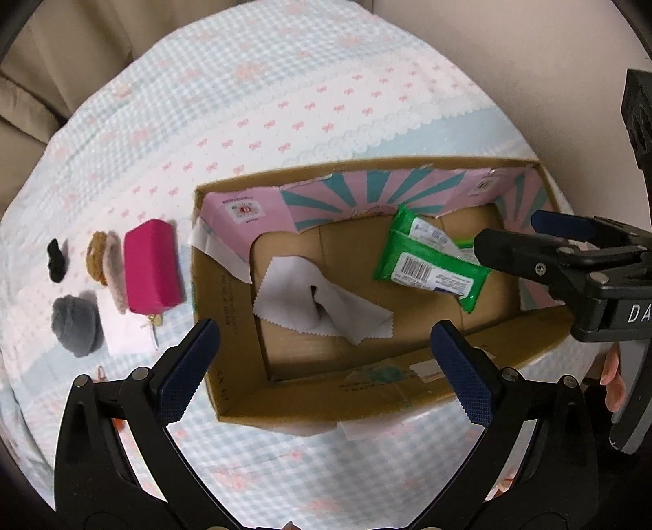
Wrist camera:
> Can you tell how far point (x=476, y=272) is from the camera (centimetres)? Format: JSON
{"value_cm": 20.4}
> Calculate the distance from point (x=273, y=354) to point (x=494, y=99). [centimetres] Format: JSON
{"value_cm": 66.5}
> How far is point (x=430, y=232) from where the picture was taken (centimetres)? Format: JSON
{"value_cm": 21.8}
> Point (x=381, y=80) from point (x=476, y=272), distance (centimetres)? Format: JSON
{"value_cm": 30.4}
> Which is closer to the camera if you compare point (x=494, y=99) and point (x=273, y=354)? Format: JSON
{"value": "point (x=273, y=354)"}
> Tell me how far into the scene point (x=384, y=452) sits, measured from the camera. [centimetres] Format: JSON
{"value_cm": 20.0}
